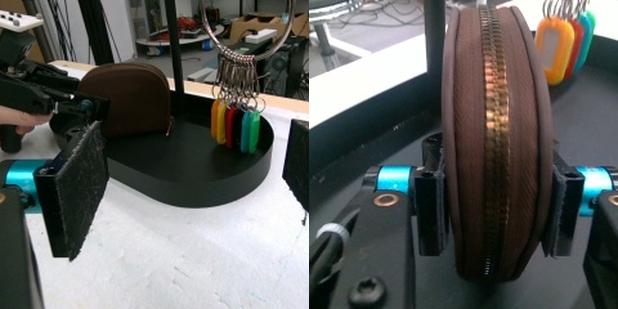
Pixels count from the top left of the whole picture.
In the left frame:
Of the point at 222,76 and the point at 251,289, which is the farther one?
the point at 222,76

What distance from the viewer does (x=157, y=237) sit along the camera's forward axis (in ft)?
0.75

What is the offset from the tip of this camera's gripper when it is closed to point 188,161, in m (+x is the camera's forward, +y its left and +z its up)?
(0.191, -0.021, -0.001)

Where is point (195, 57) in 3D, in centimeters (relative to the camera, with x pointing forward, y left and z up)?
(261.7, -38.7, 91.8)

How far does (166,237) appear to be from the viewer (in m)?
0.23

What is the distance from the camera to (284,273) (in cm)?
18.6

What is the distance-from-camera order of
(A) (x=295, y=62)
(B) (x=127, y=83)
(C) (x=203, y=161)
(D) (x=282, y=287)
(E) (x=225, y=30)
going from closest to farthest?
(D) (x=282, y=287), (C) (x=203, y=161), (B) (x=127, y=83), (A) (x=295, y=62), (E) (x=225, y=30)

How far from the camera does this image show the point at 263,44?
1.59 meters

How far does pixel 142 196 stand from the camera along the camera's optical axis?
0.27 metres

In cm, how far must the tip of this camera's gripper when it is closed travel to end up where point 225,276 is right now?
11.8

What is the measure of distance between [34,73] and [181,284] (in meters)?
0.28

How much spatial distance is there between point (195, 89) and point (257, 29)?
2067mm

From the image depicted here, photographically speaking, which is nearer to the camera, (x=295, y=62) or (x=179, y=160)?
(x=179, y=160)

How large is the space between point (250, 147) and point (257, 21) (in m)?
2.56

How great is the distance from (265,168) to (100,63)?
1389mm

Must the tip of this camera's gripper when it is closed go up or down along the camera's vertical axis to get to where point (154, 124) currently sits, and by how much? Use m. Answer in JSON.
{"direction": "up", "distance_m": 0.044}

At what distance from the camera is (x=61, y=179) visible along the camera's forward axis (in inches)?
3.00

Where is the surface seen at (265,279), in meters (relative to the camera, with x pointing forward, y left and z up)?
(0.185, -0.076, -0.085)

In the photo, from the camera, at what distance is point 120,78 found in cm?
31.8

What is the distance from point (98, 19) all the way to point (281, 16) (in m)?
1.78

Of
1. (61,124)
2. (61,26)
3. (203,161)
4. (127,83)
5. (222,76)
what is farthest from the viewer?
(61,26)

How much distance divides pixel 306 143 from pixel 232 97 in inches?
7.39

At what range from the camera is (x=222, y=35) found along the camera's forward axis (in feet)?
9.60

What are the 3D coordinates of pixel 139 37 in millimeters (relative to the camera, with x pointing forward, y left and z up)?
(2908, 147, 1208)

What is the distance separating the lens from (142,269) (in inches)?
8.20

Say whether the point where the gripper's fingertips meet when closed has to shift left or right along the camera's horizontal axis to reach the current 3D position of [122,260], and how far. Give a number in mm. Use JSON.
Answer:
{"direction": "left", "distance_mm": 40}

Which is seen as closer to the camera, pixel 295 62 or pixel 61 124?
pixel 61 124
